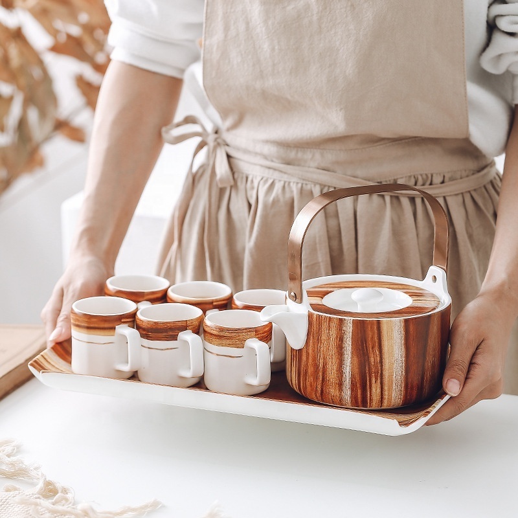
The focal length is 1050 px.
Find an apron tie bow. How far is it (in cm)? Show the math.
Location: (205, 142)
Edges: (174, 122), (233, 176)
Size in pixels = sqrt((233 - 174)**2 + (176 - 122)**2) = 80 px
Real size ~ 9.9 cm
Depth = focal length * real size / size in pixels = 1050 * 9.9 / 80 = 129.9 cm
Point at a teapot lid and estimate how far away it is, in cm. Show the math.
Location: (371, 299)
Edges: (308, 298), (440, 302)
Size in pixels = sqrt((440 - 308)**2 + (302 - 298)**2) = 132 px
Real size ~ 12.3 cm
Depth = focal length * real size / size in pixels = 1050 * 12.3 / 132 = 97.8 cm
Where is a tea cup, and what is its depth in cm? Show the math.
Location: (236, 352)
Edges: (232, 309), (241, 395)
Size in pixels = sqrt((241 - 232)**2 + (395 - 309)**2) = 86 px
Real size ~ 8.1 cm
Depth = focal length * real size / size in pixels = 1050 * 8.1 / 86 = 98.9 cm
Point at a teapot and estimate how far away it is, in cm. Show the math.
Location: (365, 322)
Edges: (363, 186), (367, 407)
Size in pixels = sqrt((367 - 363)**2 + (407 - 186)**2) = 221 px
Real size ~ 20.1 cm
Depth = focal length * real size / size in pixels = 1050 * 20.1 / 221 = 95.5 cm
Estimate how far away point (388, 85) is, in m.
1.138
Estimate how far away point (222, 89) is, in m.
1.228
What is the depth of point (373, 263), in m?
1.227
